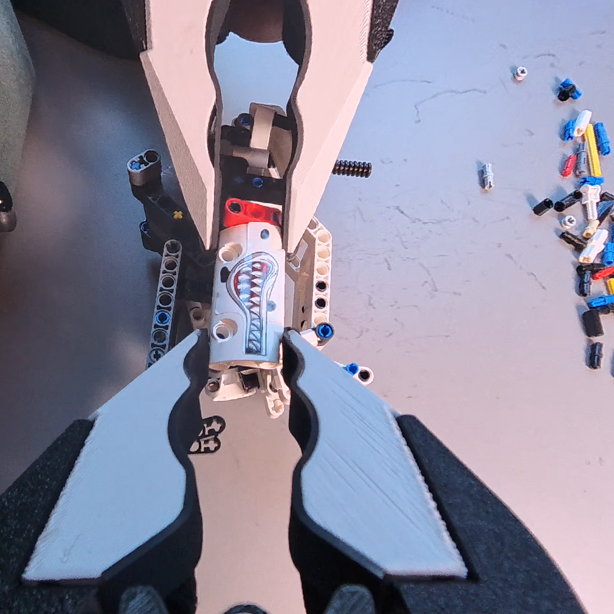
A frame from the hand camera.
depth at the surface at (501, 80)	33.7 cm
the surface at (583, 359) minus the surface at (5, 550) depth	21.8 cm
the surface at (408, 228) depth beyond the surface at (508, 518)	20.5 cm
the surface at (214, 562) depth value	17.8 cm
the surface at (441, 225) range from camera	28.3 cm
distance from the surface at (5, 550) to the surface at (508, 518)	8.5 cm
